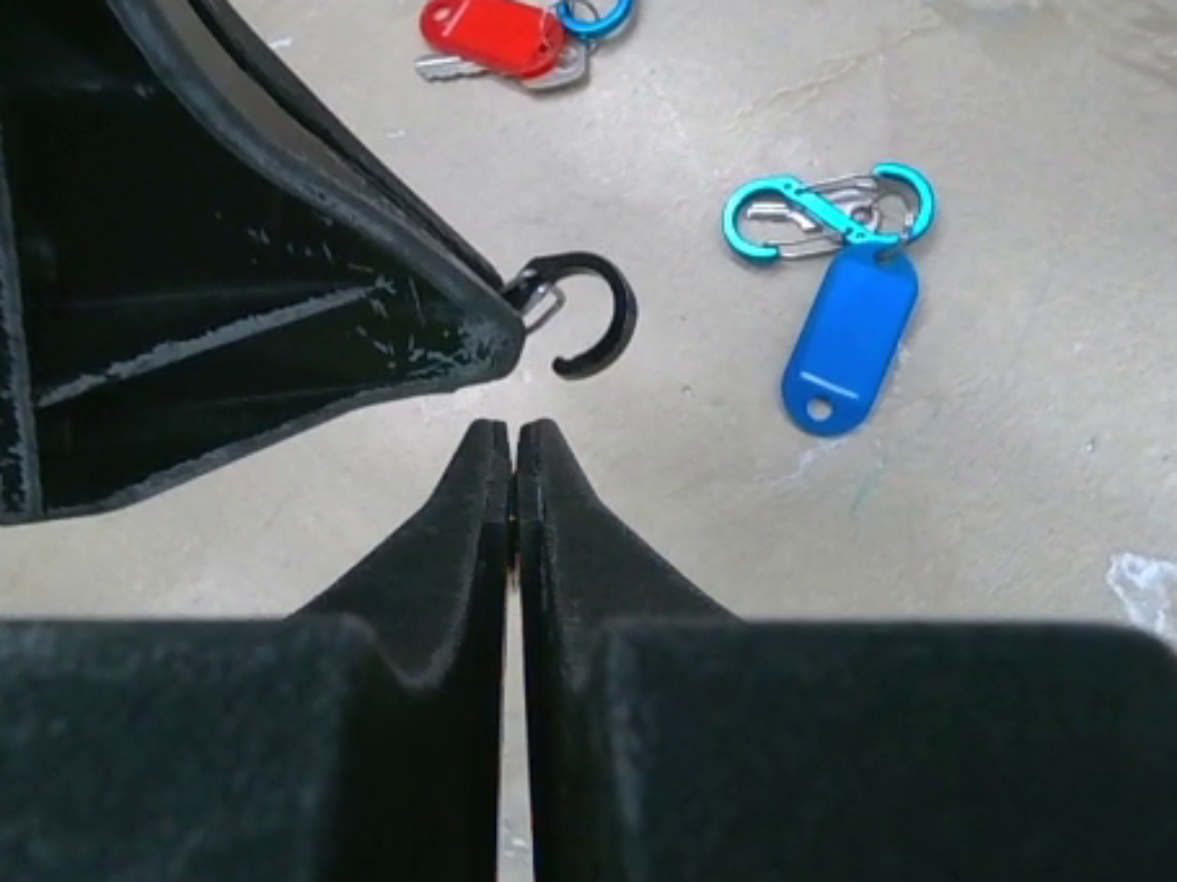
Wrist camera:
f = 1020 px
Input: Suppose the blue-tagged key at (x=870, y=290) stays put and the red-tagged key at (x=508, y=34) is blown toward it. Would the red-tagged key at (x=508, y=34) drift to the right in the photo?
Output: Yes.
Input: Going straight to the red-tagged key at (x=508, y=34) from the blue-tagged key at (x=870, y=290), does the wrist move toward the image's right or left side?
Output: Left.
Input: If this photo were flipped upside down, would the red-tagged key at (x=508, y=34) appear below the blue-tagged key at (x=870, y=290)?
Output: Yes.
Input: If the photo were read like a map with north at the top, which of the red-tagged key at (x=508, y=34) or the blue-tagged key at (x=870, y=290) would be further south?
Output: The blue-tagged key.
